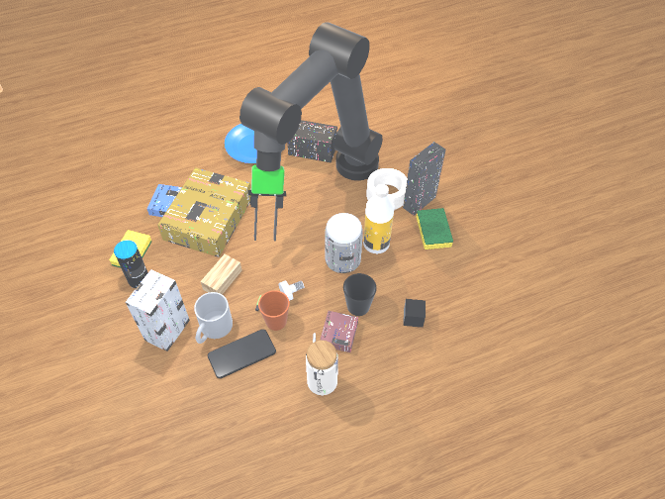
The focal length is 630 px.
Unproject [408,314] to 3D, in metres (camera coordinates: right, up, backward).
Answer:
(0.171, -0.147, -1.434)

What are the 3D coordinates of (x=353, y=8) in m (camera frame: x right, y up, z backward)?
(0.074, 0.840, -2.202)

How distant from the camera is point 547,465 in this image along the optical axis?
1.284 m

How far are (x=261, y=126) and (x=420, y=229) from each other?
52.8 cm

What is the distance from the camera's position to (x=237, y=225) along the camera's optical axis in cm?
163.6

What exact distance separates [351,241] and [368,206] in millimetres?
95

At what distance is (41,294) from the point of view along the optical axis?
1513 mm

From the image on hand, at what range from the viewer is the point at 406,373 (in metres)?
1.398

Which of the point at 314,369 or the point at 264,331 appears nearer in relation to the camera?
the point at 314,369

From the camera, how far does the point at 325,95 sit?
1936 millimetres

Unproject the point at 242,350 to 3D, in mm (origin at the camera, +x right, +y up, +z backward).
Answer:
(-202, -229, -1419)

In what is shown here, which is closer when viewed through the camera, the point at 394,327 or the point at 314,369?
the point at 314,369

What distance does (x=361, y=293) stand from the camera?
1498 millimetres

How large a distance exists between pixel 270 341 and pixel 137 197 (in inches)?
23.01

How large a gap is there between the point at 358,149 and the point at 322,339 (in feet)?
1.716

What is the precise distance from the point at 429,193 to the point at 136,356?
0.833m

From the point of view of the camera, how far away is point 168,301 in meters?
1.341

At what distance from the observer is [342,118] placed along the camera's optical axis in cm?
154.1

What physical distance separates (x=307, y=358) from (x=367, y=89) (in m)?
0.999

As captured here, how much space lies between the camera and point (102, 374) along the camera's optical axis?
4.564ft
